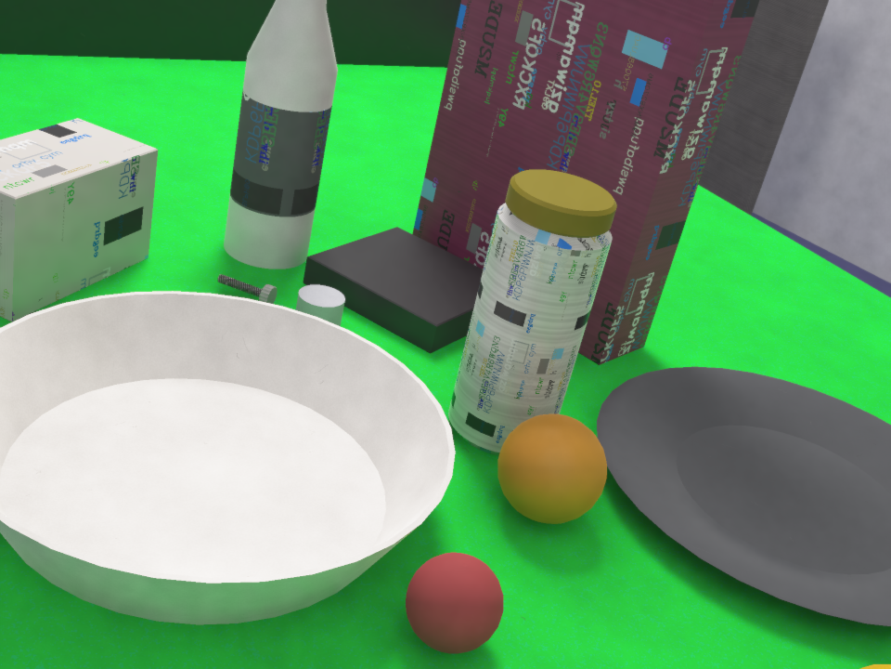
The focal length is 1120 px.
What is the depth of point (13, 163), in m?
0.66
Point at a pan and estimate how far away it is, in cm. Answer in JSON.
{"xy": [209, 453], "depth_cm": 57.6}
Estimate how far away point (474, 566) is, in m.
0.48
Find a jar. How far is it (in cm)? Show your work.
Pixel: (531, 304)
Opposite edges: (497, 454), (567, 174)
Span in pixels = √((567 − 497)² + (454 − 174)²) = 289 px
Physical span ≈ 15.9 cm
Depth = focal length × physical span / span in pixels = 1120 × 15.9 / 289 = 61.6 cm
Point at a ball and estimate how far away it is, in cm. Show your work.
Pixel: (454, 603)
Opposite edges: (454, 553), (454, 653)
Span in pixels = 653 − 553 = 100 px
Physical span ≈ 4.2 cm
Depth = focal length × physical span / span in pixels = 1120 × 4.2 / 100 = 47.0 cm
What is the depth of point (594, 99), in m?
0.71
